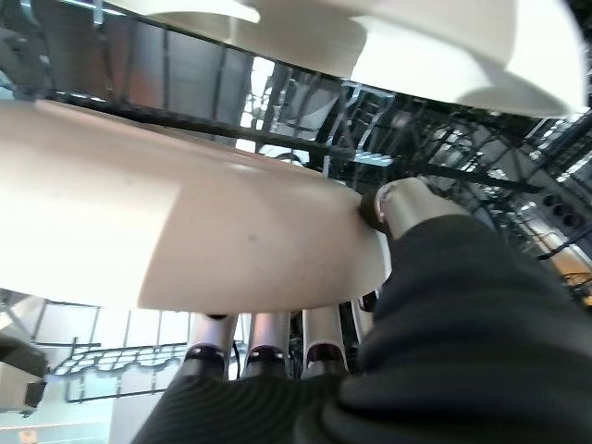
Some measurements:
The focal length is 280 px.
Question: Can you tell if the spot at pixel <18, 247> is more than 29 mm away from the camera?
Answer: yes

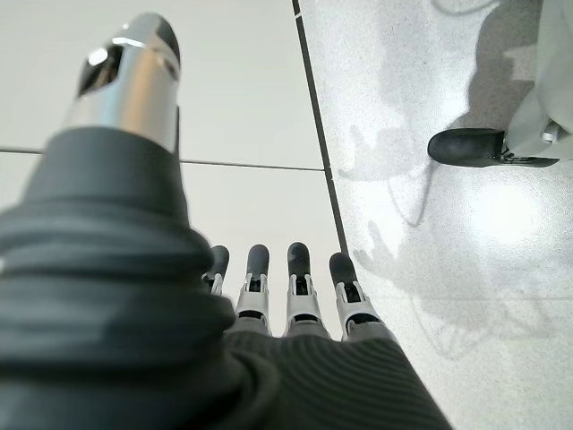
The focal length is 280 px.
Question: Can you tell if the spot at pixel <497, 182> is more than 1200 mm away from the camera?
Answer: no

